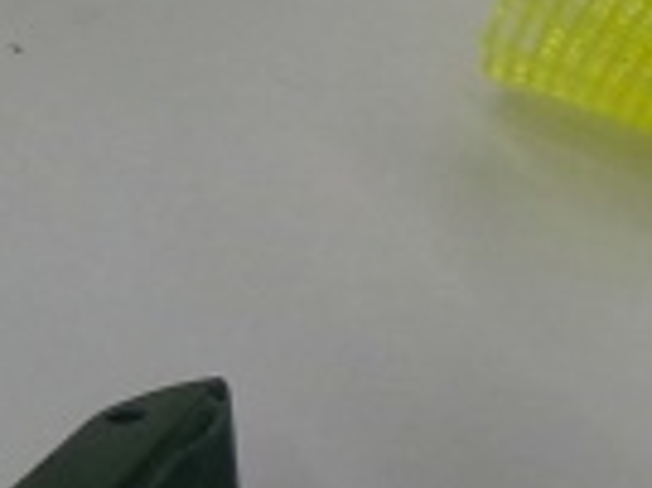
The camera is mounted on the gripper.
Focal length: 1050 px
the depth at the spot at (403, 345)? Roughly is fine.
0.14 m, roughly.
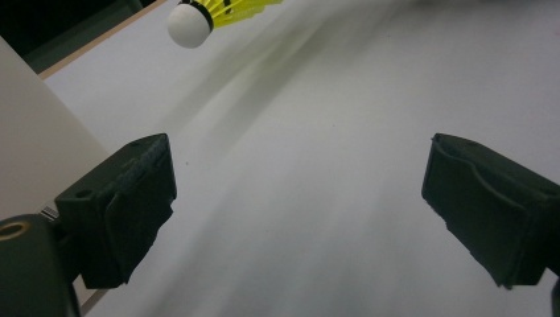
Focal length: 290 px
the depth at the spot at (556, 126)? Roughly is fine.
0.15 m, roughly.
